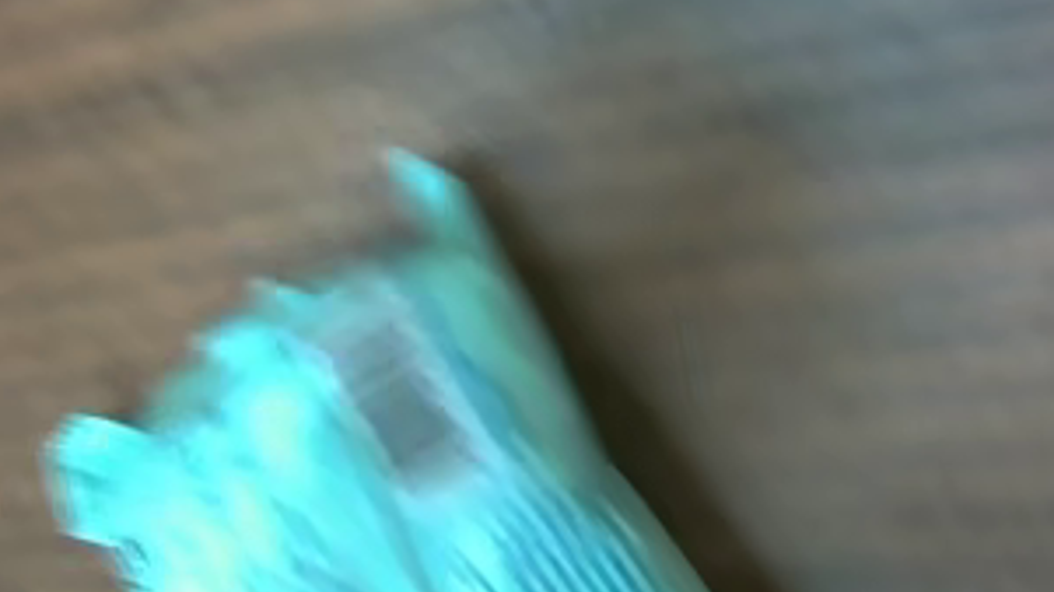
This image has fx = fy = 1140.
distance camera the small barcode

Approx. 147 mm.

What's the actual width across the small barcode?

Approx. 11 mm.

Give an estimate of the overall length of the small barcode.

Approx. 24 mm.

